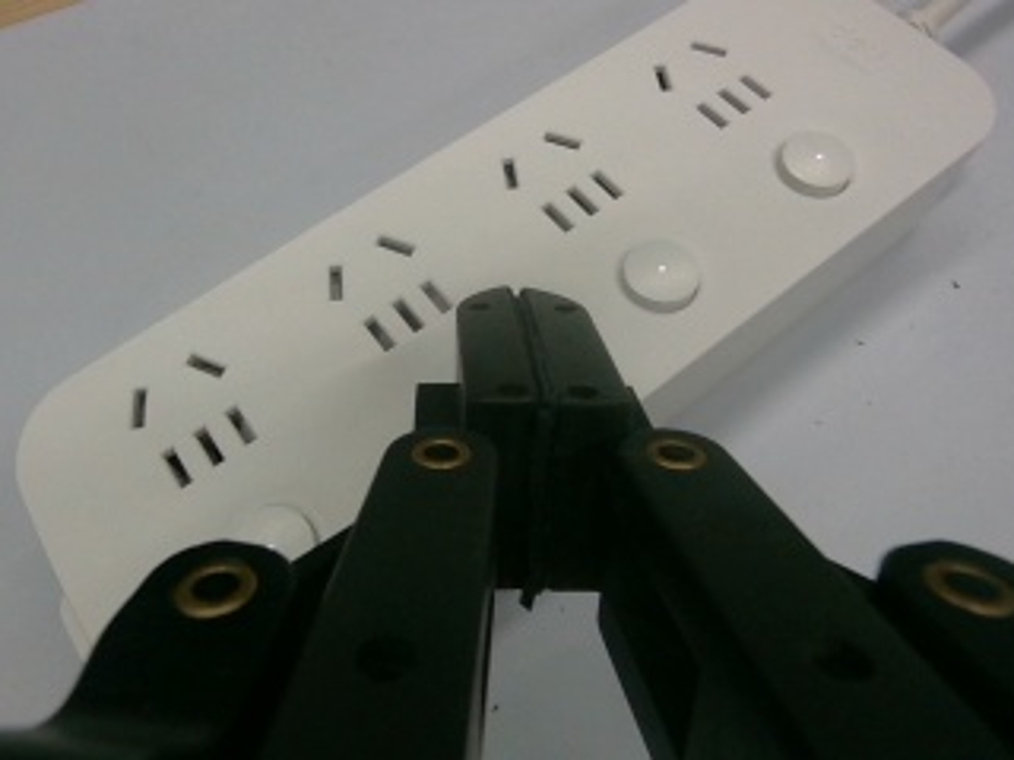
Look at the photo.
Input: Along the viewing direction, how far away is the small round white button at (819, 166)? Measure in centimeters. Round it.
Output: I'd estimate 13 centimeters.
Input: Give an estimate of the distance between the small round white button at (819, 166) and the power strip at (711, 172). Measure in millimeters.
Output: Best guess: 20 millimeters.
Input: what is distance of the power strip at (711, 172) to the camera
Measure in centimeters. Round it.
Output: Around 14 centimeters.
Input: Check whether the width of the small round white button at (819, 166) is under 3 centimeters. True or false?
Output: true
